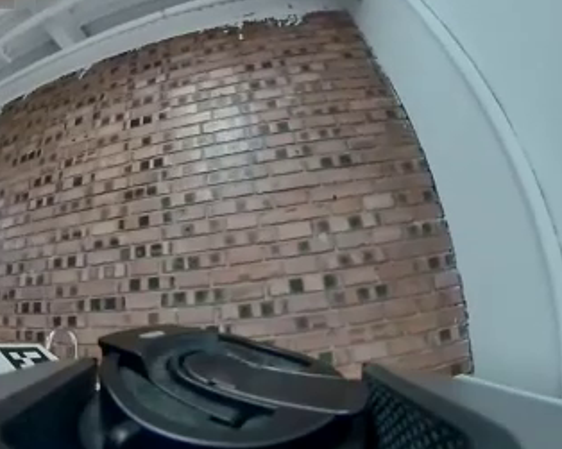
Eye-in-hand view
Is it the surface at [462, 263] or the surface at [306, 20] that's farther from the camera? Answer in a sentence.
That would be the surface at [306, 20].
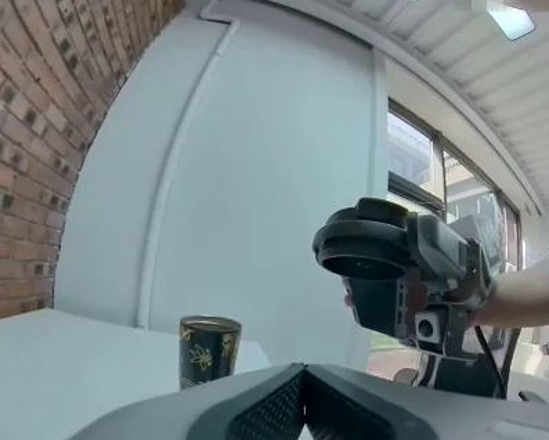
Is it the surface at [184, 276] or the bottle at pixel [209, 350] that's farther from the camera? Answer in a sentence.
That would be the surface at [184, 276].
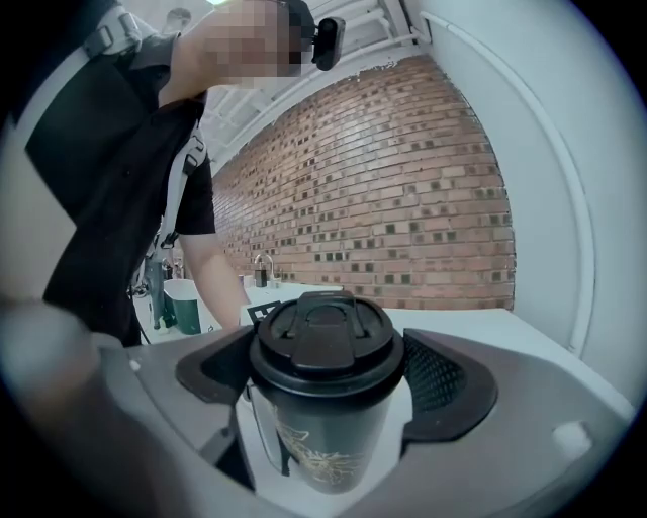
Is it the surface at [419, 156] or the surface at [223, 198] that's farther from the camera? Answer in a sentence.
That would be the surface at [223, 198].
